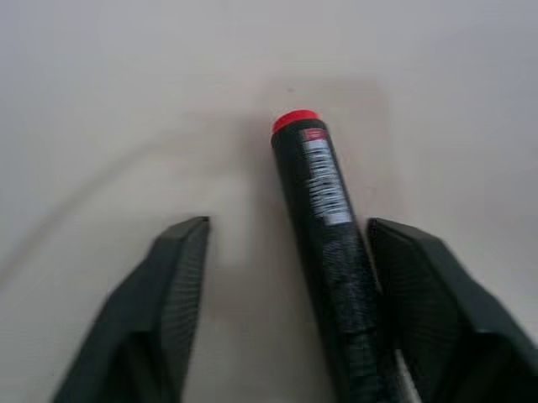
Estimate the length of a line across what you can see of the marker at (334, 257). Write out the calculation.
Actual size: about 1.7 cm
Endpoints: (303, 266), (366, 250)
Apparent size = sqrt((366 - 303)^2 + (266 - 250)^2) = 65 px
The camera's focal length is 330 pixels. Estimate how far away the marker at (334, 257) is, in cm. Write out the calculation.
Distance = focal length * actual size / apparent size = 330 * 1.7 / 65 = 8.6 cm
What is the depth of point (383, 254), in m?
0.09
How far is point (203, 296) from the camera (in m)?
0.10
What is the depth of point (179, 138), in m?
0.11
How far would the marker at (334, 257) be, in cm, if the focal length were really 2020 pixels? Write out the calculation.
Distance = focal length * actual size / apparent size = 2020 * 1.7 / 65 = 52.8 cm
